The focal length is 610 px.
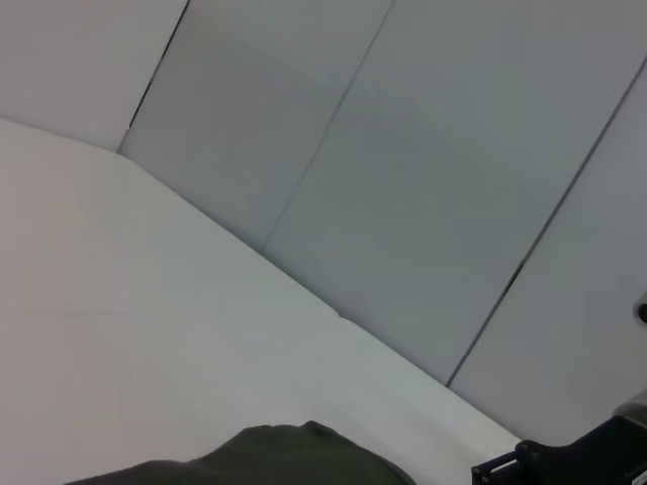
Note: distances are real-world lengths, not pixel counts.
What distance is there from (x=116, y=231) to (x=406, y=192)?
0.426 meters

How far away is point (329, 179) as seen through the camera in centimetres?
99.5

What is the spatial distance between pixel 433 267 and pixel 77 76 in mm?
674

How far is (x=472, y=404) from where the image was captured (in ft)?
2.836

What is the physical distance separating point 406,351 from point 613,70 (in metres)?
0.475

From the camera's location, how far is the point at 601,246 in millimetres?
812

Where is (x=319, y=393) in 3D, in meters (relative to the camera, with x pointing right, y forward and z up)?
(0.003, 0.608, -0.145)

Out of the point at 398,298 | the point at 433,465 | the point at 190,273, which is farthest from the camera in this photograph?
the point at 398,298

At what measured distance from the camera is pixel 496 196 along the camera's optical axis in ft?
2.871

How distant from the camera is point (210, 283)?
29.76 inches

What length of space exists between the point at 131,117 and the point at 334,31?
1.385 ft

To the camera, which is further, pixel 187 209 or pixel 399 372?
pixel 187 209

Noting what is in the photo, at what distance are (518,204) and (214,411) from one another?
22.13 inches

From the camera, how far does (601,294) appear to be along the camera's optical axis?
0.809m

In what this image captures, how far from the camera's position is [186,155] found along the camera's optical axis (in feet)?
3.685

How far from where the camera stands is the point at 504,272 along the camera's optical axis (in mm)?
864

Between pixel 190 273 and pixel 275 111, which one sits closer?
pixel 190 273

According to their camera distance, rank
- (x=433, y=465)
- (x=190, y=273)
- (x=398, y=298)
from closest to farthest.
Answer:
(x=433, y=465)
(x=190, y=273)
(x=398, y=298)

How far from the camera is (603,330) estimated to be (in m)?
0.805

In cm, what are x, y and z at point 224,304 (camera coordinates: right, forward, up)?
(-10.5, 70.7, -6.7)

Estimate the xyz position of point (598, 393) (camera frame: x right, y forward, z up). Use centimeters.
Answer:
(36.4, 80.2, -19.0)

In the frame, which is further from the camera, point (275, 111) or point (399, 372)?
point (275, 111)

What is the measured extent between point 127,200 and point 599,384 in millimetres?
699
